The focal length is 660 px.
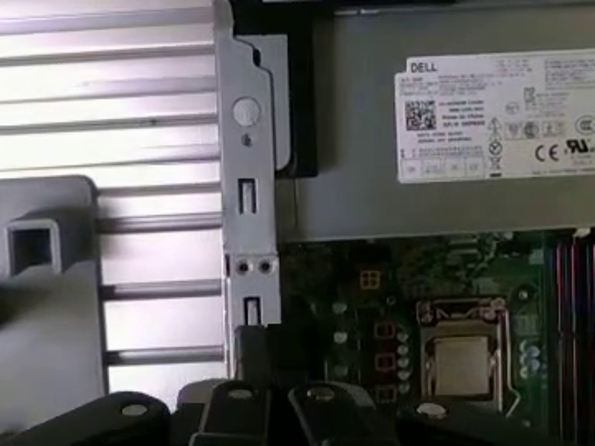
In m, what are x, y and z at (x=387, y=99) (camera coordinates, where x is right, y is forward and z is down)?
(0.030, 0.224, -0.042)

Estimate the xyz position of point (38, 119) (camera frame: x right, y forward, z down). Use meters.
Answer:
(-0.149, 0.359, -0.059)

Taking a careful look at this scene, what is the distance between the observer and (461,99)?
227 millimetres

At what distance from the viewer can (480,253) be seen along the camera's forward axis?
384 millimetres

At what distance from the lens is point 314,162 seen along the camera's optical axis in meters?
0.213

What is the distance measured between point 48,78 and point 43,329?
0.478 feet

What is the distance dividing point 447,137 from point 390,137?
0.75 inches

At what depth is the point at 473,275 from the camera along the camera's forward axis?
1.265 ft

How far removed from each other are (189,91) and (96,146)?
2.44 inches

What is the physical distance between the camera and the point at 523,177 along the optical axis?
232 mm

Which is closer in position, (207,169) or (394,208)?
(394,208)

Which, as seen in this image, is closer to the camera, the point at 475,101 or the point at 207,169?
the point at 475,101

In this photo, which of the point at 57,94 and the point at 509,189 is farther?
the point at 57,94

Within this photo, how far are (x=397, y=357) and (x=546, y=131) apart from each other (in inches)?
7.39

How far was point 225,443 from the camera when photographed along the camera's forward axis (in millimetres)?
103

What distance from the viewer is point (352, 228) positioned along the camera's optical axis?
0.228 metres

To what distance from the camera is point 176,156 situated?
0.370 metres

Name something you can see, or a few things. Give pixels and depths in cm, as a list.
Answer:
- green motherboard (380, 299): 38.1 cm
- grey power supply (481, 132): 22.9 cm
- grey fixture tray (15, 329): 36.7 cm
